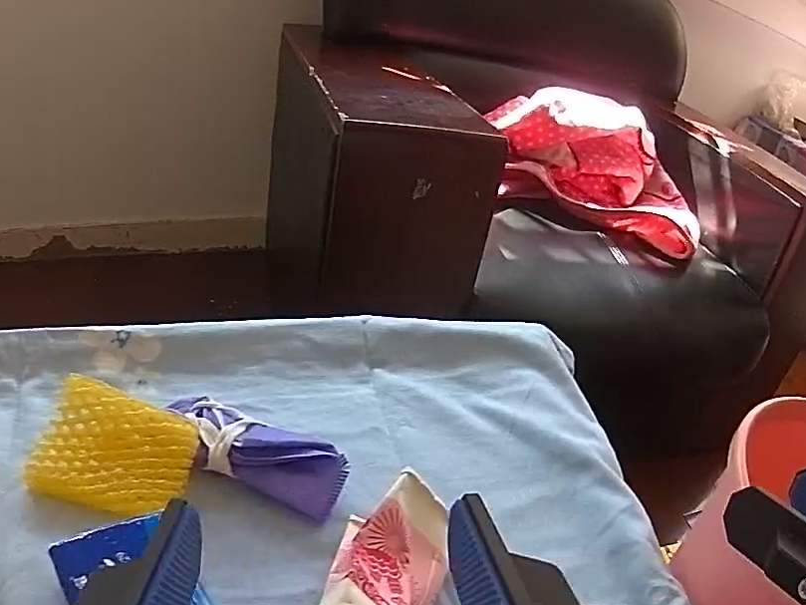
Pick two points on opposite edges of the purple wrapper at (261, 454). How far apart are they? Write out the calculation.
Physical size ≈ 7.5 cm
Edge pixels: (198, 424), (339, 491)
Apparent size = √((339 − 198)² + (491 − 424)²) = 156 px
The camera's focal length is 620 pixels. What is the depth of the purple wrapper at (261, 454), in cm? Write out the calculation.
Distance from the camera = focal length × physical size / apparent size = 620 × 7.5 / 156 = 29.8 cm
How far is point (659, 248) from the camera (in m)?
0.84
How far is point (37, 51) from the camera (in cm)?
101.8
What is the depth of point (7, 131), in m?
1.11
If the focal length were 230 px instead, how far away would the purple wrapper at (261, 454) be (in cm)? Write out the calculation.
Distance from the camera = focal length × physical size / apparent size = 230 × 7.5 / 156 = 11.1 cm
